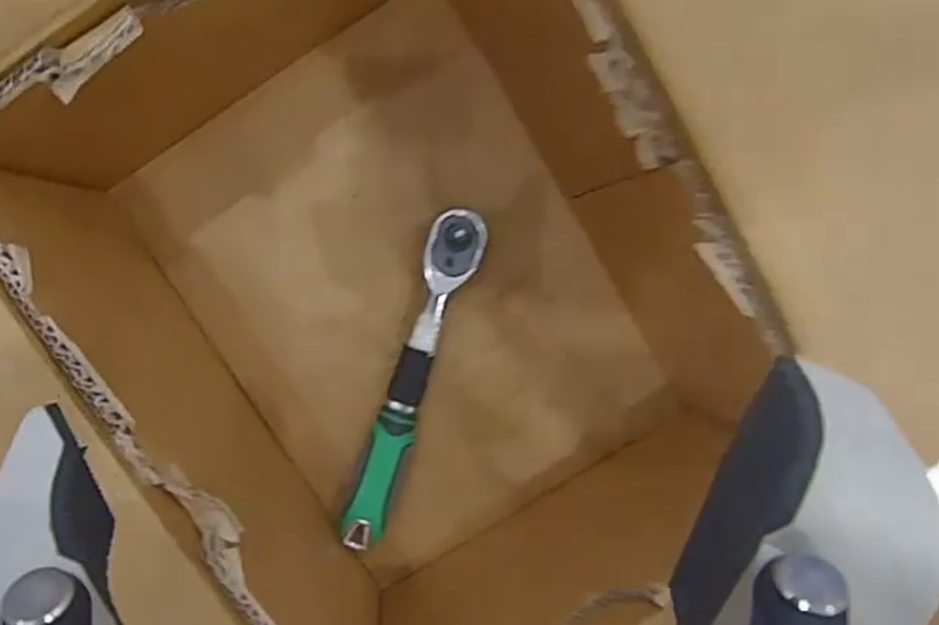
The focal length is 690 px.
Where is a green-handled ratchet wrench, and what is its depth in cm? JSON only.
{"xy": [455, 241], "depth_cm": 38.7}
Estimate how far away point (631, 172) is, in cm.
28.4
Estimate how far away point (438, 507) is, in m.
0.415
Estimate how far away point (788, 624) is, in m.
0.073
